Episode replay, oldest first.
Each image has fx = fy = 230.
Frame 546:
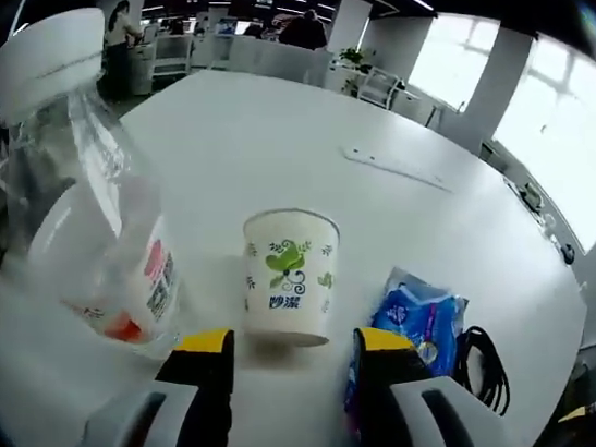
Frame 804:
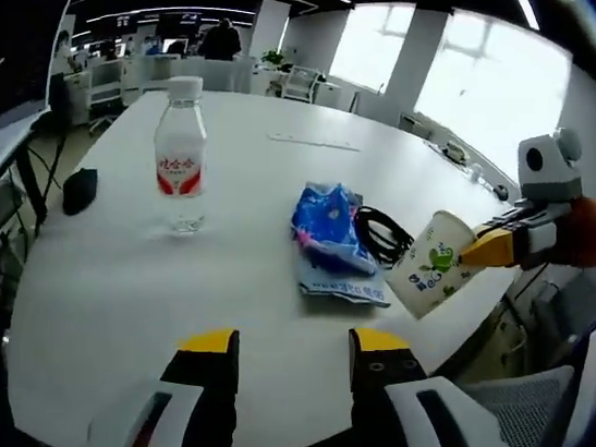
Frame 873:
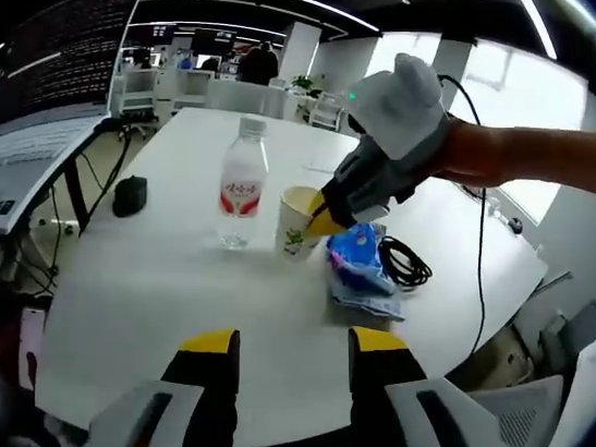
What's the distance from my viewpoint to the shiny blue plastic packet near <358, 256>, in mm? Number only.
327
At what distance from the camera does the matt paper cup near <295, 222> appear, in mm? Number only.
259
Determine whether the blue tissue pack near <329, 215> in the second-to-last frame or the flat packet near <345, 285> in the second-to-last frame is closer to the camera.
flat packet
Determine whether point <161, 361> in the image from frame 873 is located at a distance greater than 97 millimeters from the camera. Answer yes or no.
yes
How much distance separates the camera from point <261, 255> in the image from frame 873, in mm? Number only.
311
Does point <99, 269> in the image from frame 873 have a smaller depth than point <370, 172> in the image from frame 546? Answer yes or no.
yes
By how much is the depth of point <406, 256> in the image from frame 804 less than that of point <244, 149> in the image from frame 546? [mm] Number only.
135
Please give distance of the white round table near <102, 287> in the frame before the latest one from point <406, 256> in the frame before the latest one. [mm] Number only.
293
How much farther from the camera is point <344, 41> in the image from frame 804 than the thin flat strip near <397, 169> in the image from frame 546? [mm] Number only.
3055
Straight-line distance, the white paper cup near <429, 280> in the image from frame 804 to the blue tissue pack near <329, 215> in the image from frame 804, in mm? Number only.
178
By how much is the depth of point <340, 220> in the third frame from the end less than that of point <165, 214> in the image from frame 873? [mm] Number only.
57
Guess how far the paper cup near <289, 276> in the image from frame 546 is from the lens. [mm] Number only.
125
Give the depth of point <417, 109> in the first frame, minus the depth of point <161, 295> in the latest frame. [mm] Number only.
2670
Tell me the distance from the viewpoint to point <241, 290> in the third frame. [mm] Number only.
255
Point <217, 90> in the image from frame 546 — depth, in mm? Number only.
508
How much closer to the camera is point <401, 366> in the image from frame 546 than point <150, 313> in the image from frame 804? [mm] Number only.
104
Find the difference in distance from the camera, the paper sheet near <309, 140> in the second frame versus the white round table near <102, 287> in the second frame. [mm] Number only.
443
